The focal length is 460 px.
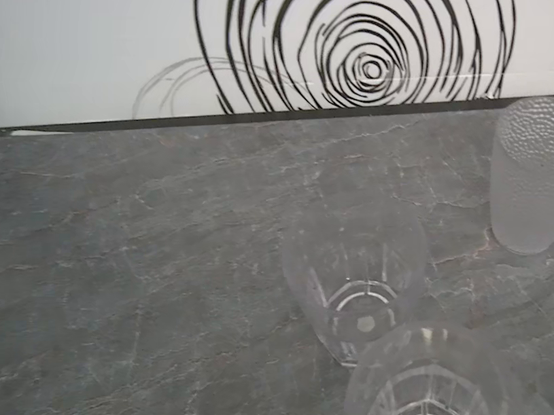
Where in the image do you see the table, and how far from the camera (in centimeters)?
(104, 273), 40.9 centimeters

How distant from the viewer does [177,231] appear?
1.381 ft

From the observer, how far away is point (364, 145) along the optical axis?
440 millimetres

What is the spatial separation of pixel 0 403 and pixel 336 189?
27.0 cm

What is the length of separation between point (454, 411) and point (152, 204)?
302 mm

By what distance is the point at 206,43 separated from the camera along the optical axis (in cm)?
49.9

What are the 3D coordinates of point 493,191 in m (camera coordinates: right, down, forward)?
(0.159, -0.012, 0.311)

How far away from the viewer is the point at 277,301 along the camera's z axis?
1.170ft

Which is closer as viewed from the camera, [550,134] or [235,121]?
[550,134]

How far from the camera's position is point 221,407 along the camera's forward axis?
31.7cm

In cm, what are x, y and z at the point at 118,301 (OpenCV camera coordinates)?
(-11.1, 6.7, 39.0)

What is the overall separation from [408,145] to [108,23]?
29.9cm

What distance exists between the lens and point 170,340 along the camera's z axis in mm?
358

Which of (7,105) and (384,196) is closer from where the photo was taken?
(384,196)

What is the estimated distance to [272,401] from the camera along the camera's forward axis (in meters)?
0.31

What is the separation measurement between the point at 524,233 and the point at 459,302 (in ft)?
0.23

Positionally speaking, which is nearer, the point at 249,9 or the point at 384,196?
the point at 384,196

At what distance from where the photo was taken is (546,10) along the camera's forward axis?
1.349 feet
